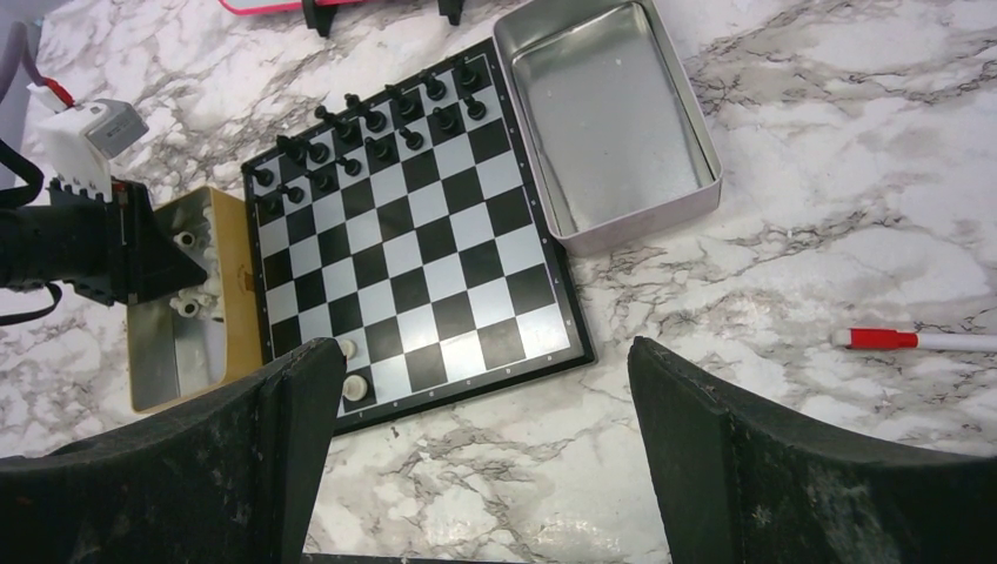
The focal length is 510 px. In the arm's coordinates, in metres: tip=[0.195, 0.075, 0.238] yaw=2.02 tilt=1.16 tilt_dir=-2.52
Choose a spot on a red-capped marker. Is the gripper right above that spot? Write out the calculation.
Red-capped marker: pixel (856, 337)
Spot straight below the gripper: (614, 387)
Error right in the image ≈ 0.145 m
Error up in the image ≈ 0.023 m
Image right, in the arm's axes = (cos(yaw), sin(yaw)) = (cos(2.02), sin(2.02)) = (-0.434, 0.901)
Image up, in the arm's axes = (-sin(yaw), cos(yaw)) = (-0.901, -0.434)
Move = error right × image right + error up × image up = 0.145 × (-0.434, 0.901) + 0.023 × (-0.901, -0.434) = (-0.084, 0.121) m
Goal = tip + move = (0.195, 0.075) + (-0.084, 0.121) = (0.111, 0.196) m
Distance to move = √((-0.084)² + 0.121²) = 0.147 m
Lined up (within 0.02 m)? 0.147 ≥ 0.02, so no
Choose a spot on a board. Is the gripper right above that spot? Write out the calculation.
Board: pixel (409, 264)
Spot straight below the gripper: (614, 387)
Error right in the image ≈ -0.152 m
Error up in the image ≈ 0.099 m
Image right, in the arm's axes = (cos(yaw), sin(yaw)) = (cos(2.02), sin(2.02)) = (-0.434, 0.901)
Image up, in the arm's axes = (-sin(yaw), cos(yaw)) = (-0.901, -0.434)
Move = error right × image right + error up × image up = -0.152 × (-0.434, 0.901) + 0.099 × (-0.901, -0.434) = (-0.023, -0.180) m
Goal = tip + move = (0.195, 0.075) + (-0.023, -0.180) = (0.172, -0.105) m
Distance to move = √((-0.023)² + (-0.180)²) = 0.181 m
Lined up (within 0.02 m)? 0.181 ≥ 0.02, so no
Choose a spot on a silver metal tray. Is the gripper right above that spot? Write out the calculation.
Silver metal tray: pixel (624, 163)
Spot straight below the gripper: (614, 387)
Error right in the image ≈ 0.020 m
Error up in the image ≈ 0.160 m
Image right, in the arm's axes = (cos(yaw), sin(yaw)) = (cos(2.02), sin(2.02)) = (-0.434, 0.901)
Image up, in the arm's axes = (-sin(yaw), cos(yaw)) = (-0.901, -0.434)
Move = error right × image right + error up × image up = 0.020 × (-0.434, 0.901) + 0.160 × (-0.901, -0.434) = (-0.153, -0.051) m
Goal = tip + move = (0.195, 0.075) + (-0.153, -0.051) = (0.042, 0.024) m
Distance to move = √((-0.153)² + (-0.051)²) = 0.161 m
Lined up (within 0.02 m)? 0.161 ≥ 0.02, so no
